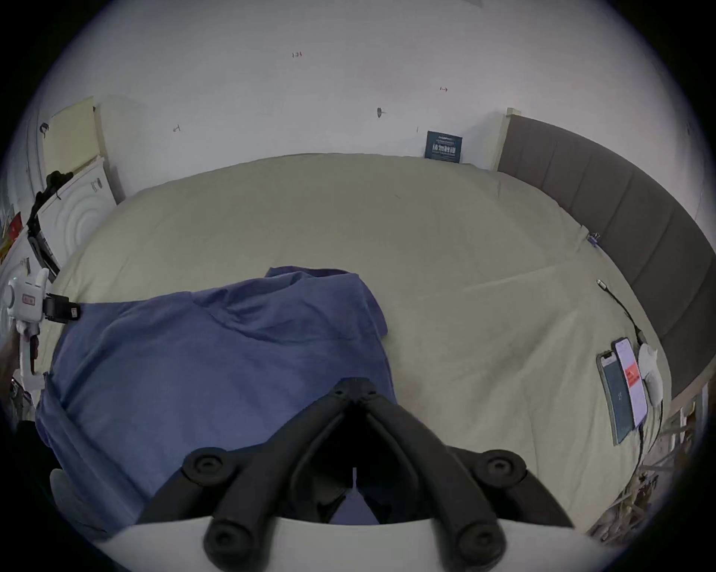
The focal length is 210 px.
Between the point at (410, 104) and the point at (295, 354), the one that lies farther from the camera is the point at (410, 104).
Seen from the camera, the point at (468, 217) lies at a depth of 35.8 cm.
The point at (211, 172) sits 71.3 cm from the camera.
